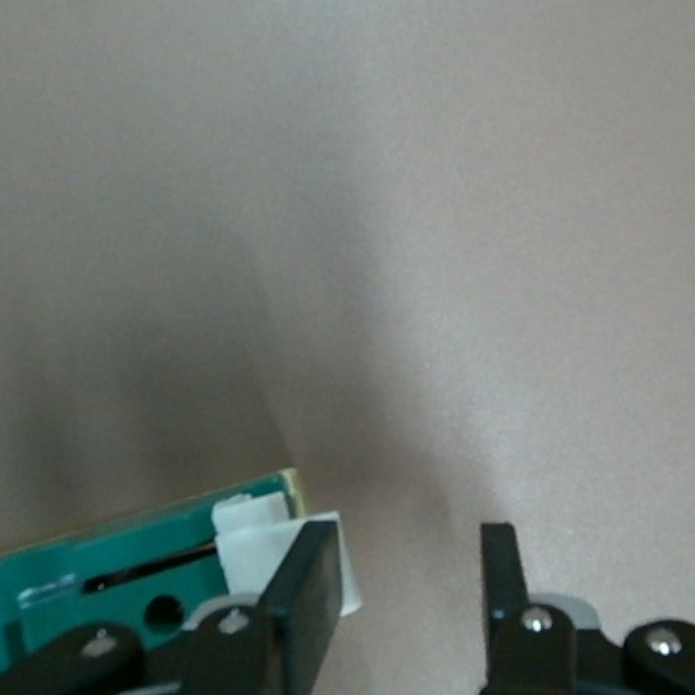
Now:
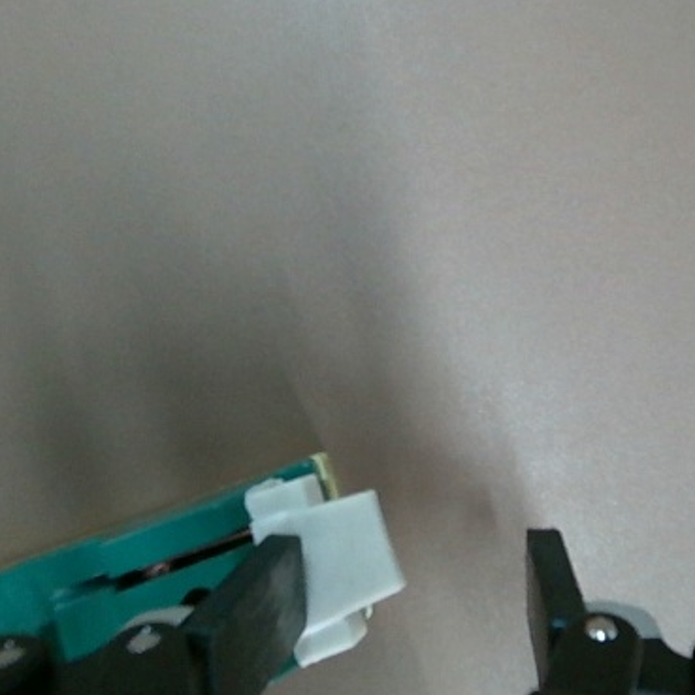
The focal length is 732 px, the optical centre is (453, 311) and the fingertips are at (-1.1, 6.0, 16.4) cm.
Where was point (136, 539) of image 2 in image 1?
[106, 544]
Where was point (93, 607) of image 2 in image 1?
[58, 608]
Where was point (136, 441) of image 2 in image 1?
[110, 448]
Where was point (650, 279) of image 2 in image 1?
[617, 320]
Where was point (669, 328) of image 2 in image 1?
[633, 367]
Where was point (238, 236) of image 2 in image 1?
[223, 253]
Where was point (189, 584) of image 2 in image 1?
[154, 591]
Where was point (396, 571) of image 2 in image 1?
[355, 590]
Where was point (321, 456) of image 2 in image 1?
[290, 472]
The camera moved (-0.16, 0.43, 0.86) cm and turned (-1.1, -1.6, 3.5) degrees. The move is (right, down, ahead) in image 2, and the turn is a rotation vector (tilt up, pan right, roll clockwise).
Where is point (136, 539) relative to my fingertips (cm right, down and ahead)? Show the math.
Match in image 1: (106, 544)
Lens distortion: small, but there's too little parallax to triangulate reliably
Depth ≈ 15.6 cm
Right of the camera = (x - centre x) · depth / focal length = (136 - 453) · 15.6 / 732 = -6.8 cm
Down from the camera = (y - centre y) · depth / focal length = (539 - 311) · 15.6 / 732 = 4.9 cm
From the fingertips = (right, down, depth) - fingertips = (-6.8, 4.9, 15.6) - (-1.1, 6.0, 16.4) = (-5.7, -1.1, -0.8) cm
Is that point where the fingertips would close? no
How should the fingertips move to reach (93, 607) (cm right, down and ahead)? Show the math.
Match in image 1: (58, 608)
Lens distortion: small, but there's too little parallax to triangulate reliably
Depth ≈ 16.6 cm
Right of the camera ≈ -8.3 cm
Down from the camera ≈ 6.8 cm
From the fingertips = (right, down, depth) - fingertips = (-8.3, 6.8, 16.6) - (-1.1, 6.0, 16.4) = (-7.2, 0.8, 0.2) cm
Is that point where the fingertips would close? no
